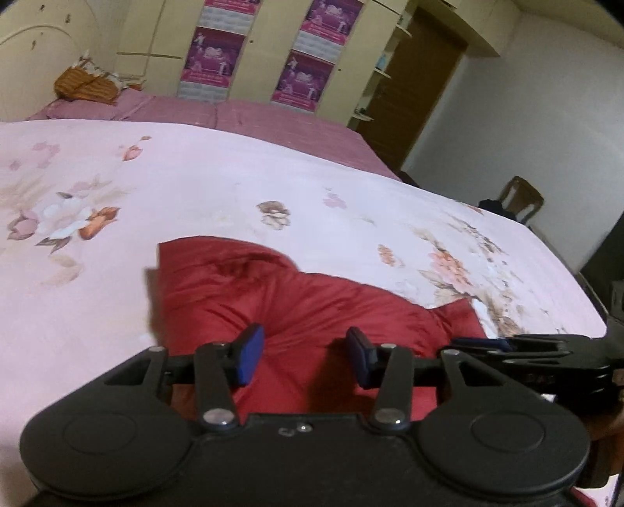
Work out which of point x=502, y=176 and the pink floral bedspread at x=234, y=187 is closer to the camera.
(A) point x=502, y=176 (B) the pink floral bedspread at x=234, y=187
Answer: B
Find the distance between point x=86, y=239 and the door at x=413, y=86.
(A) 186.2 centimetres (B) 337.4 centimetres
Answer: B
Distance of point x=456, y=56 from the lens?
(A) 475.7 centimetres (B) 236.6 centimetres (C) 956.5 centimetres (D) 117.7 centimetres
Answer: B
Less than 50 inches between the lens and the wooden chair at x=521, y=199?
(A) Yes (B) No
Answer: B
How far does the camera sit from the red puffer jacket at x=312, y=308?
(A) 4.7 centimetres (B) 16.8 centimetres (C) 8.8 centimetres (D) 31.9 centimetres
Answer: B
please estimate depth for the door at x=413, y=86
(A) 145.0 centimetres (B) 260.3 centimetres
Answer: B
